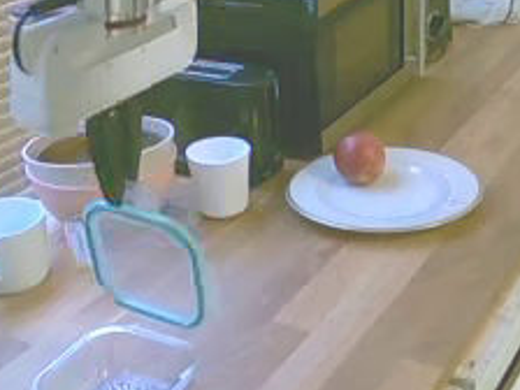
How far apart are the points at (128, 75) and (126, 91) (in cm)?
1.3
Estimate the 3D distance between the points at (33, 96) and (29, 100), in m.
0.006
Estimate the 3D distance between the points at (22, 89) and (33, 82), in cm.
1.3
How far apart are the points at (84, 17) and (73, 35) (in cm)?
2.4
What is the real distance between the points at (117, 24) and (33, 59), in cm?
7.8
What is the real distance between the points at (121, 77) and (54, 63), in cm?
8.2
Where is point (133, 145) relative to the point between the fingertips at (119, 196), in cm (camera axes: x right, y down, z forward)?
1.5, -4.3, -2.1
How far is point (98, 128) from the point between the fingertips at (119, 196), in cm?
7.5
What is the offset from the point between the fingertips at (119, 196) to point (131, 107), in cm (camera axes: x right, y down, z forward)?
1.6, -7.3, -3.7
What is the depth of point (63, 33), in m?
0.669
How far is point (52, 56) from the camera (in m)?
0.663
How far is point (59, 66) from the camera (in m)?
0.672
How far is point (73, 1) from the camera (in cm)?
68.7
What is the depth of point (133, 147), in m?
0.790
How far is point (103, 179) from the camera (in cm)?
79.5
